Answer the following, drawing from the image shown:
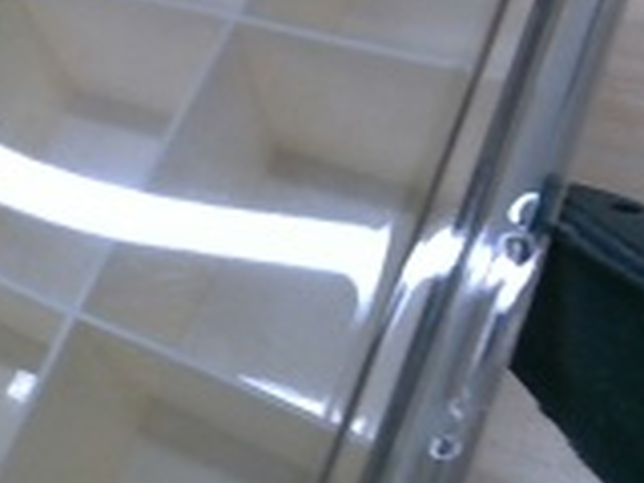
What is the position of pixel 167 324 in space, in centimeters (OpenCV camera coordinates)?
(-3.1, 1.7, 17.5)

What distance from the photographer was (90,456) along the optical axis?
0.158m

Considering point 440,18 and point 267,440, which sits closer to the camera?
point 267,440

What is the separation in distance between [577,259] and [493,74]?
20mm

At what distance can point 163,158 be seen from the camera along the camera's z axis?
0.496ft

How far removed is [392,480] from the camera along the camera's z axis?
0.082 meters

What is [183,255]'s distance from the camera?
17.1 centimetres

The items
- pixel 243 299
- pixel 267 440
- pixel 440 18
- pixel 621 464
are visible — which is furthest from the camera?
pixel 440 18

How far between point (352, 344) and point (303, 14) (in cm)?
7.1

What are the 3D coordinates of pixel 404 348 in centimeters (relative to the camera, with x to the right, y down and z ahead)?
(0.8, 1.1, 9.6)

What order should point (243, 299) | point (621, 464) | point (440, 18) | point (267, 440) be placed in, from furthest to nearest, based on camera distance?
point (440, 18) → point (243, 299) → point (267, 440) → point (621, 464)

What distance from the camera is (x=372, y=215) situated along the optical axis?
0.194 meters

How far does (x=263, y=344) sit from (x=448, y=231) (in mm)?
102

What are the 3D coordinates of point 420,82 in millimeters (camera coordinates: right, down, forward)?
(17, -28, 162)

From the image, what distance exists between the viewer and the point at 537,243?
0.089 meters

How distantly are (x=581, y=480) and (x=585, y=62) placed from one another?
0.305 ft

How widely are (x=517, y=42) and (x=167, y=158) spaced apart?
7.4cm

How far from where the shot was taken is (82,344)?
0.464 feet

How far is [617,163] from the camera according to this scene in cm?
19.5

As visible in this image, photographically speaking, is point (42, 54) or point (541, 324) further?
point (42, 54)

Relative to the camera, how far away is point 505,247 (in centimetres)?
8.7

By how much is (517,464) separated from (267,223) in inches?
2.63

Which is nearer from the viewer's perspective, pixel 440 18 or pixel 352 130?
pixel 352 130
